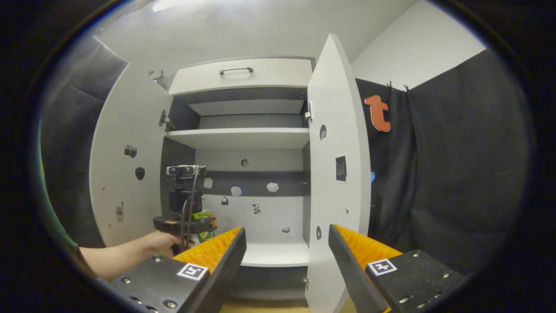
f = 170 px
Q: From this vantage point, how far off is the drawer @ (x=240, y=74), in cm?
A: about 48.0 cm
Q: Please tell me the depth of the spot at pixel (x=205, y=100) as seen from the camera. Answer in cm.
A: about 53.9 cm
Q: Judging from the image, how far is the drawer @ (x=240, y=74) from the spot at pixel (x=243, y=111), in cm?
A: about 22.9 cm
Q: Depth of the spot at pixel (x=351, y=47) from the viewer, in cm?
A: about 154.6 cm
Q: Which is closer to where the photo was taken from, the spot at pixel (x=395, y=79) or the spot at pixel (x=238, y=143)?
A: the spot at pixel (x=238, y=143)
